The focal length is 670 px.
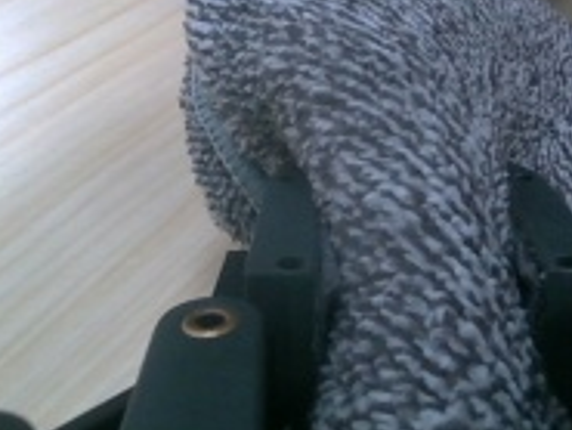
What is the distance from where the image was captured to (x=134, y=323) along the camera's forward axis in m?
0.173

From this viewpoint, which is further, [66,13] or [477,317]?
[66,13]

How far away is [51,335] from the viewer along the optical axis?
0.557ft

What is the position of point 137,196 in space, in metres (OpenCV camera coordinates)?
(-0.042, -0.006, 0.197)

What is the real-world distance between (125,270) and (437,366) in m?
0.134

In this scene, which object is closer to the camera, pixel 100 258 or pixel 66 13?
pixel 100 258

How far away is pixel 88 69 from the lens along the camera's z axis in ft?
0.747

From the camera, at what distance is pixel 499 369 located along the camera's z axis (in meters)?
0.060

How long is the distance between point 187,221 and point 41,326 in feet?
0.151

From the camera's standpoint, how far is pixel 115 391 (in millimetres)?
162

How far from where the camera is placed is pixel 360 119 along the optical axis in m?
0.078

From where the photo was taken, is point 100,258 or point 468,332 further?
point 100,258

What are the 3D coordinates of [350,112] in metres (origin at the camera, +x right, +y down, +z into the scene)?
(0.008, -0.012, 0.079)

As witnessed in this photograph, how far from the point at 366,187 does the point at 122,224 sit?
0.427 ft

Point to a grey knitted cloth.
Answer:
(409, 112)

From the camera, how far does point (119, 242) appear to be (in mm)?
187

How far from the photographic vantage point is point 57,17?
243mm
